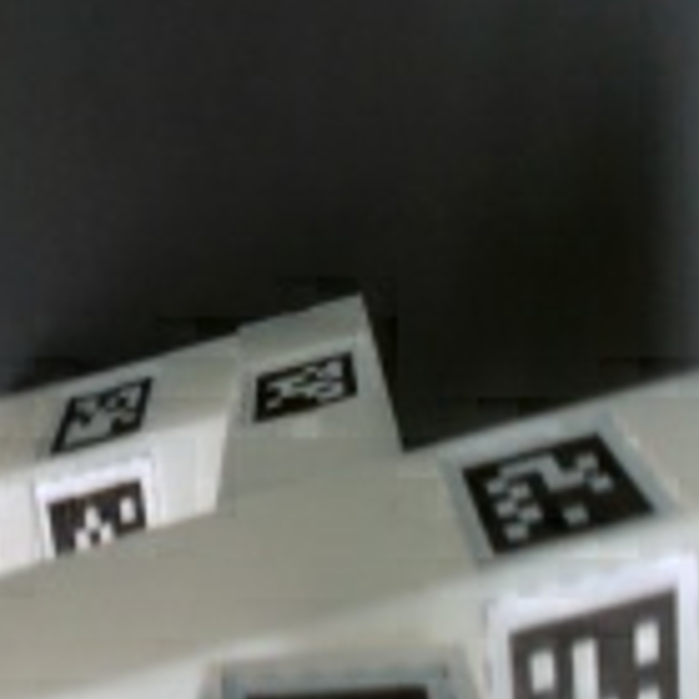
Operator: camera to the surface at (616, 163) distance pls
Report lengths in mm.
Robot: approx. 195 mm
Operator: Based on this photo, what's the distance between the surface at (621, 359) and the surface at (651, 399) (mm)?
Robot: approx. 80 mm
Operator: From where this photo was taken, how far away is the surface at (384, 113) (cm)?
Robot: approx. 18.9 cm
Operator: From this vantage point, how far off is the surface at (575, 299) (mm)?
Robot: approx. 198 mm
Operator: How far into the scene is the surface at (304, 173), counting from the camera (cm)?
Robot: approx. 18.9 cm
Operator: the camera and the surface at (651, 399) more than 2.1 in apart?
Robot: yes
